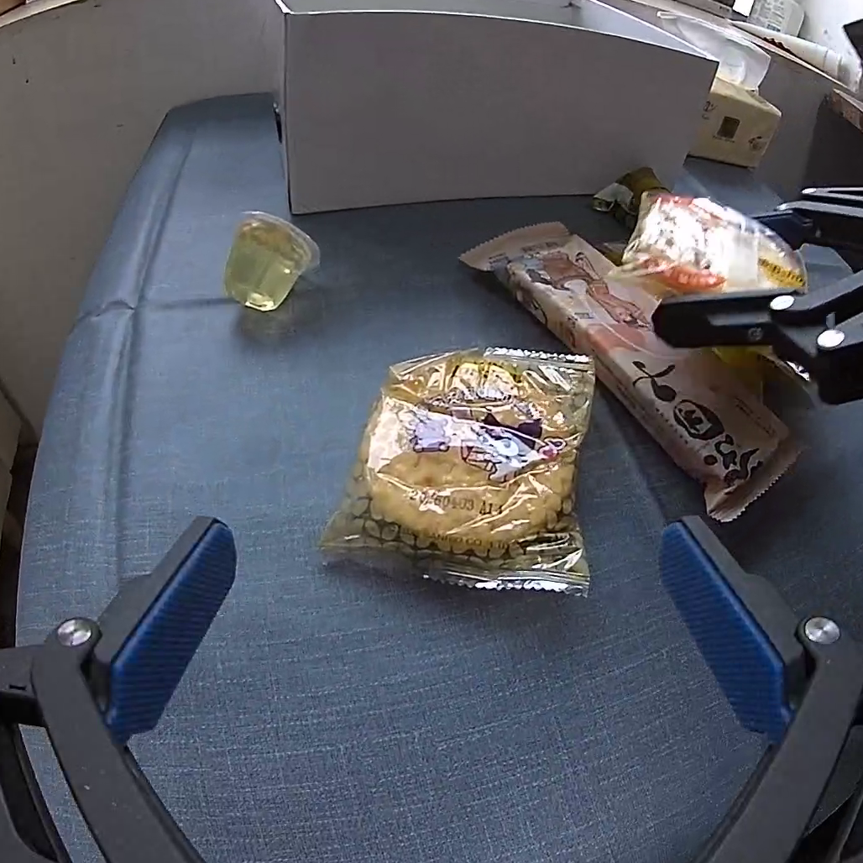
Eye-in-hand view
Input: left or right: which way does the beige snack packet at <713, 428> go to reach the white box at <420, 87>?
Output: left
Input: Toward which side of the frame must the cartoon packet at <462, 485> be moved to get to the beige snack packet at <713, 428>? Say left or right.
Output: right
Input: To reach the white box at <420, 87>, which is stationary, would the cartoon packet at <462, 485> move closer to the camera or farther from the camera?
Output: farther
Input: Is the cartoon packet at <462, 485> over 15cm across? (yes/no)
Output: no
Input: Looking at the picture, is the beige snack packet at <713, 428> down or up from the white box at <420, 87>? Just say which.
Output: down
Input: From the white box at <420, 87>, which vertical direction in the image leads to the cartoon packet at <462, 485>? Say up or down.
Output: down
